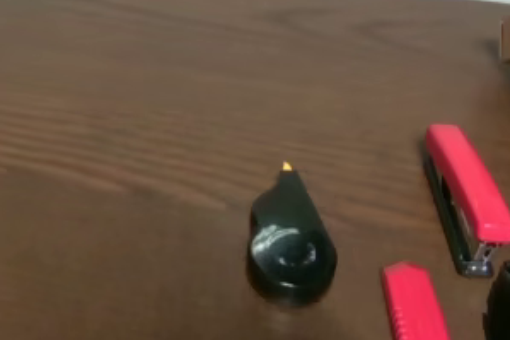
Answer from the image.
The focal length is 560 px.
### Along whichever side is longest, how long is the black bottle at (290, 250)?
~0.061 m

